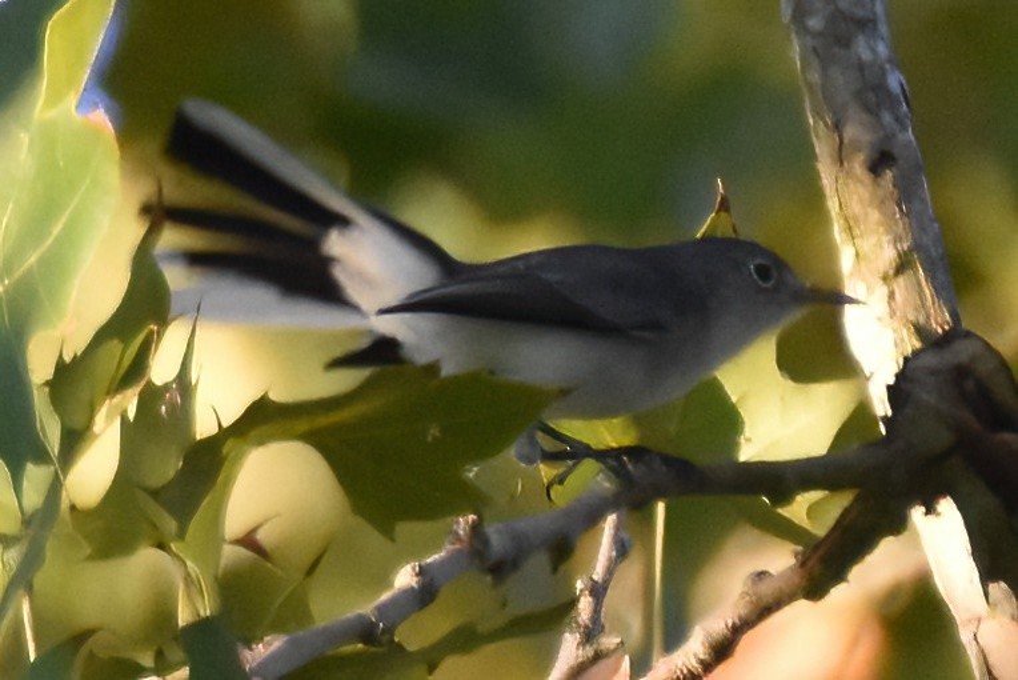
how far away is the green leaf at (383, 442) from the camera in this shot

That's 31.3 centimetres.

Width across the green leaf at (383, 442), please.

2.5 centimetres or so.

